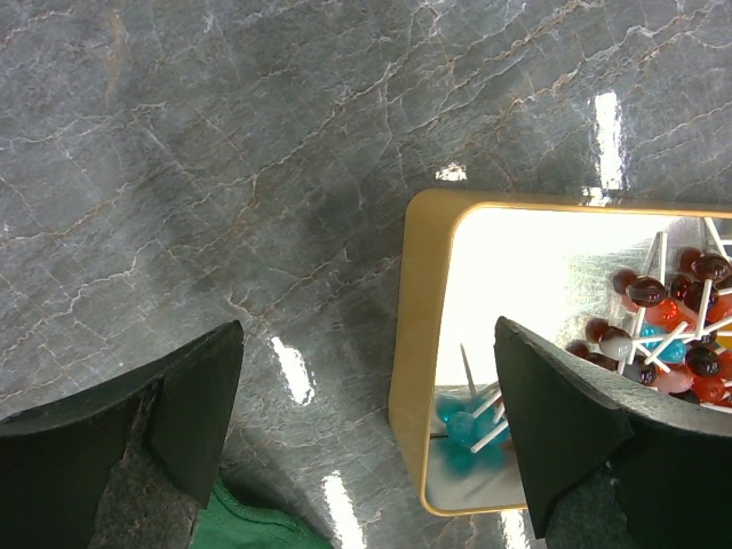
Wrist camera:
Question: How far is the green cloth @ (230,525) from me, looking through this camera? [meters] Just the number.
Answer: 0.169

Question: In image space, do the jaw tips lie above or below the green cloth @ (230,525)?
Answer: above

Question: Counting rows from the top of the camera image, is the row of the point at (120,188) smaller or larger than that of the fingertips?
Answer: smaller

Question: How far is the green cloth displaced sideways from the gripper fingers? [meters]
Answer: left: 0.053

